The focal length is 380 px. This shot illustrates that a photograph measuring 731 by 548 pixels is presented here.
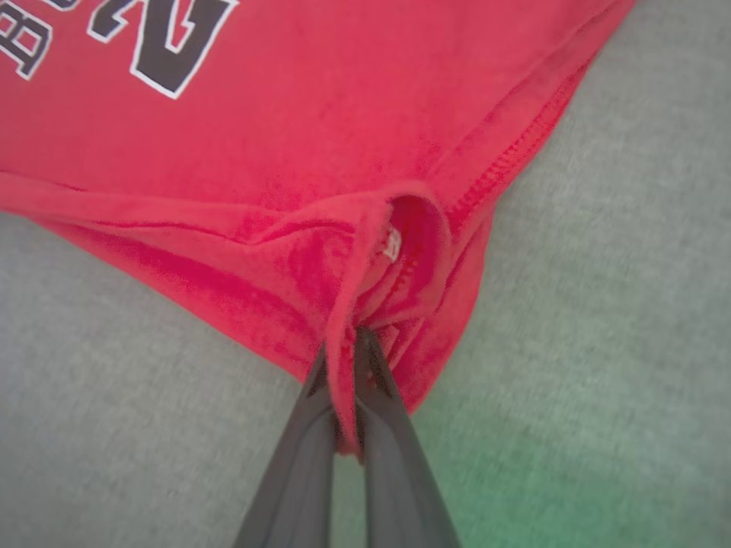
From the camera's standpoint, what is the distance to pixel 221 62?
0.427 feet

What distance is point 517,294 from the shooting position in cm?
10.8

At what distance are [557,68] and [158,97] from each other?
134mm

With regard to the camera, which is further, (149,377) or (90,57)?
(90,57)

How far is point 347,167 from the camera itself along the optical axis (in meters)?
0.12

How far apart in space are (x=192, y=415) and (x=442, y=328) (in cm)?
7.8

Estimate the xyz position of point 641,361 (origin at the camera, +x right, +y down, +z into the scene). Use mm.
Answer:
(72, 23, 101)

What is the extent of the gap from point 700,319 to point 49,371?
20.0 cm

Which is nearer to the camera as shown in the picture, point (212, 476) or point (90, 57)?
point (212, 476)

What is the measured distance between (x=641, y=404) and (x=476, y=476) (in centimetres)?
4.6

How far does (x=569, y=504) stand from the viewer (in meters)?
0.09

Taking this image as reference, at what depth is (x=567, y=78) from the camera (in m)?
0.11

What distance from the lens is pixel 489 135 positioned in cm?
11.0

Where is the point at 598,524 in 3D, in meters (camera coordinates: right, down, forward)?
(0.057, 0.062, 0.093)

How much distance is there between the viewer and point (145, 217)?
113 millimetres

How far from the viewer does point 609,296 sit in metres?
0.11

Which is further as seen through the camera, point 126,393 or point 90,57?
point 90,57

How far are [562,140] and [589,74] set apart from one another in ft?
0.09

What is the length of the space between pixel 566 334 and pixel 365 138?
3.21 inches

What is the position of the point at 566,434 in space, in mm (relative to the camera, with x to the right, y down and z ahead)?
(51, 41, 98)

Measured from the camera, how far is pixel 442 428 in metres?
0.10
